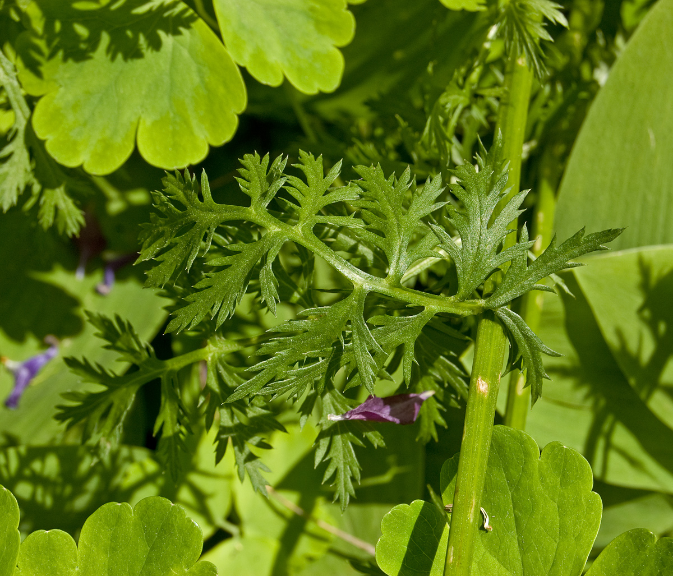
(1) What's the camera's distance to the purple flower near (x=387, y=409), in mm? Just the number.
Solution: 190
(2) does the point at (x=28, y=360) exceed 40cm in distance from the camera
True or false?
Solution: False
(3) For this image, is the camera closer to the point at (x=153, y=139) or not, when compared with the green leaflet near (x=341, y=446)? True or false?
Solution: False
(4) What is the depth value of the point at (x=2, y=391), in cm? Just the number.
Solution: 26.8
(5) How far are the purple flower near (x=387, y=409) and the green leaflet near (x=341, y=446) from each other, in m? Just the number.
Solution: 0.014
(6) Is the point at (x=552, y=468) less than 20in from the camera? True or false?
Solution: True
